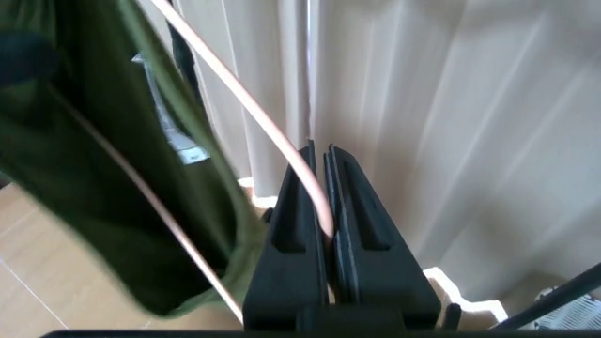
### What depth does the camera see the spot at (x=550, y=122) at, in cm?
49.5 centimeters

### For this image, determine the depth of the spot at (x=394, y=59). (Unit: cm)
55.0 centimeters

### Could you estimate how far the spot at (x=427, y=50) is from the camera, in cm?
51.0 centimeters

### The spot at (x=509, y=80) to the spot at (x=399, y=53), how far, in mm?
178 millimeters

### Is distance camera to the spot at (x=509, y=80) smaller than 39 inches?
Yes

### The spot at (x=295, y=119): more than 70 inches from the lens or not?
No

